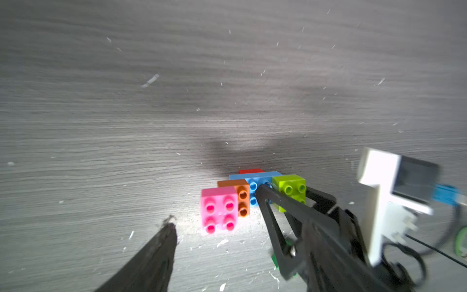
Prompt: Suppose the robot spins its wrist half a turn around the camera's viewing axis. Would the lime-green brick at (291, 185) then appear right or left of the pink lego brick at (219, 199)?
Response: left

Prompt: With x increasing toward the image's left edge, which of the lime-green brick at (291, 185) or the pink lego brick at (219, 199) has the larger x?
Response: the pink lego brick

